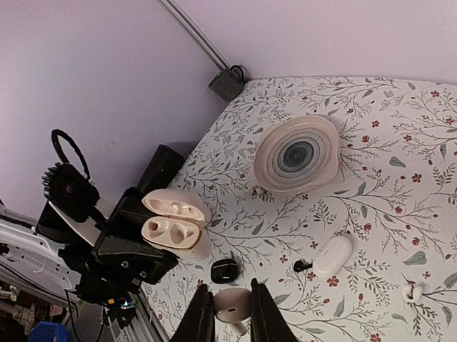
How big is the gap between the gripper tips and the floral table cover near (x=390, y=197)? Reply in plain English. Answer: 324 mm, roughly.
How big is the gap between the gripper tips and the round spiral-patterned dish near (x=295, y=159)? Reply in plain English. Answer: 396 mm, roughly.
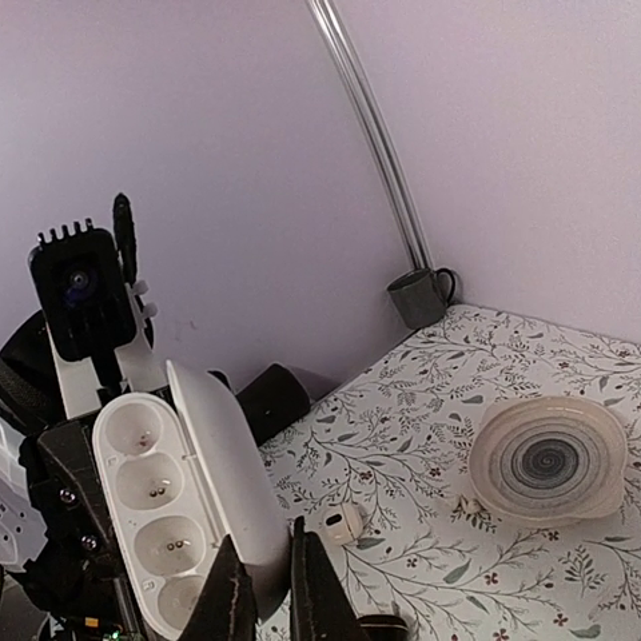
How big is the gap between the gripper tips and the white charging case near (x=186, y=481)? Reply in plain English. Answer: 26 mm, roughly.
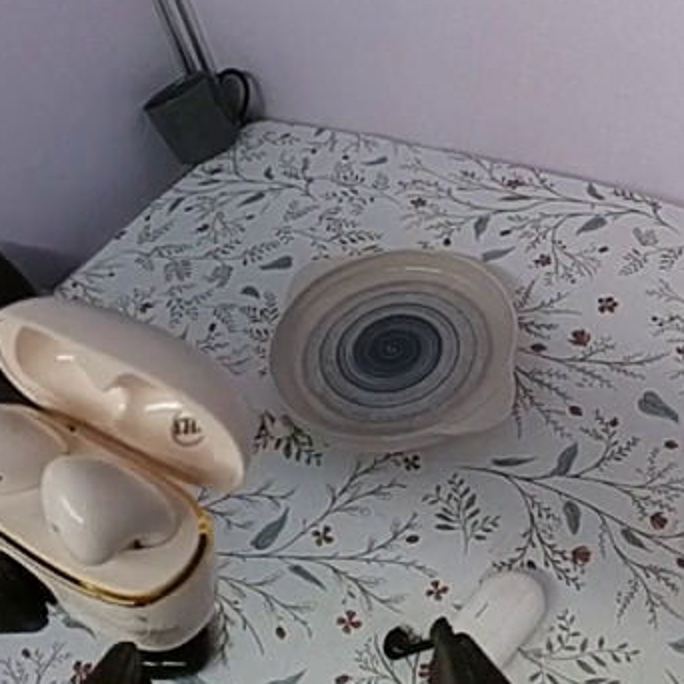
How big is the gap between the gripper tips and the swirl-patterned plate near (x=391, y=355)? Reply in plain English. Answer: 408 mm, roughly.
